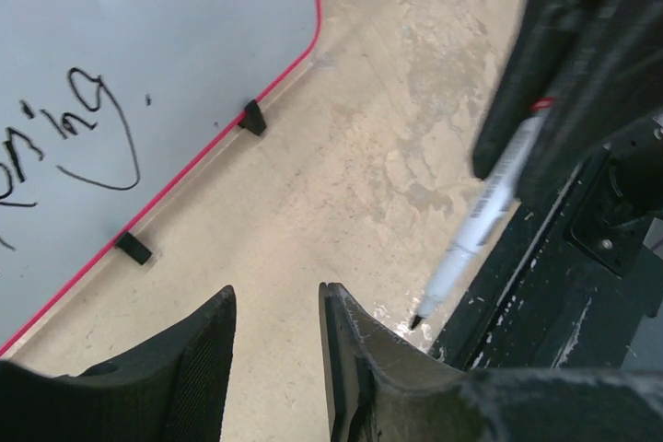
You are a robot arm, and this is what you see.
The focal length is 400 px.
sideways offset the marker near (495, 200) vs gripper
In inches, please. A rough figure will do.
3 inches to the right
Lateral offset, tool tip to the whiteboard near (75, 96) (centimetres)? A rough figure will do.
12 centimetres to the left
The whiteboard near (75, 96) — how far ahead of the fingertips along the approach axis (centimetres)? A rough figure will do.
11 centimetres
